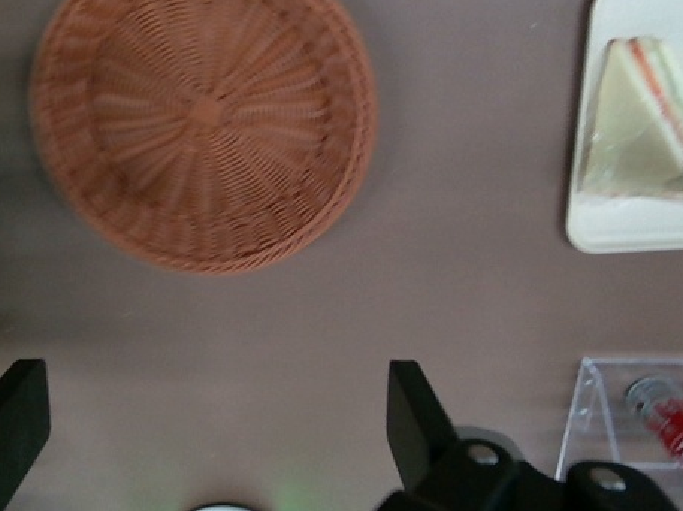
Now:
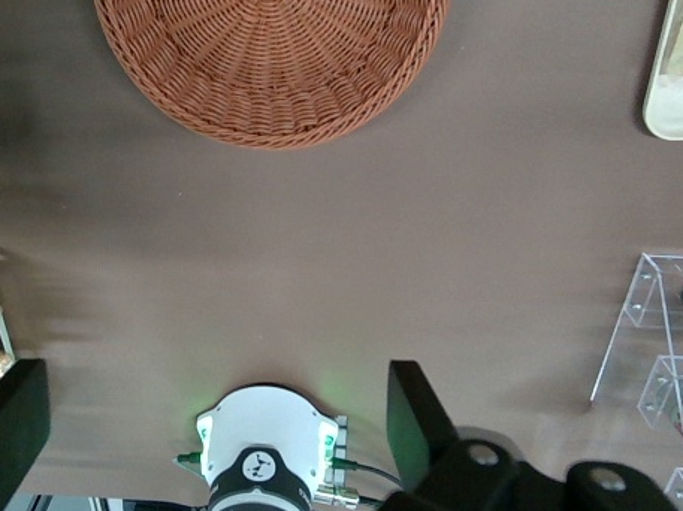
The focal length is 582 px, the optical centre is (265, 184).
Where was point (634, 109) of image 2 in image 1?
[558, 224]
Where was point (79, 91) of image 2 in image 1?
[25, 218]
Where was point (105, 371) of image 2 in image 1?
[52, 497]
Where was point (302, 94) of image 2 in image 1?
[242, 219]
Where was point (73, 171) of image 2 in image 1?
[19, 294]
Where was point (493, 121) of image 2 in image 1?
[428, 238]
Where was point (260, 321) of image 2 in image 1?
[213, 440]
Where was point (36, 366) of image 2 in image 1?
on the gripper
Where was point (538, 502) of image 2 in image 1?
on the gripper
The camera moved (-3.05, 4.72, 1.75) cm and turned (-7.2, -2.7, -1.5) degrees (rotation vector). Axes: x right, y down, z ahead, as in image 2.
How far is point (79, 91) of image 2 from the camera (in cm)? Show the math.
In image 1: (25, 218)
Lens distortion: small
Corrected for the turn = (25, 218) rotated by (7.2, 2.7, 1.5) degrees = (56, 139)
Disparity in y = 139 - 91 = 48 px
Pixels from centre = 139 - 184 = -45 px
Depth = (focal length × move down - pixels from centre × move ahead) / disparity = (582 × 4.72 - (-45) × 1.75) / 48 = (2747.04 - (-78.75)) / 48 = 2825.79 / 48 = 58.9 cm
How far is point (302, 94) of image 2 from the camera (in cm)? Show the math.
In image 1: (242, 219)
Lens distortion: small
Corrected for the turn = (242, 219) rotated by (7.2, 2.7, 1.5) degrees = (270, 146)
Disparity in y = 146 - 94 = 52 px
Pixels from centre = 146 - 184 = -38 px
Depth = (focal length × move down - pixels from centre × move ahead) / disparity = (582 × 4.72 - (-38) × 1.75) / 52 = (2747.04 - (-66.5)) / 52 = 2813.54 / 52 = 54.1 cm
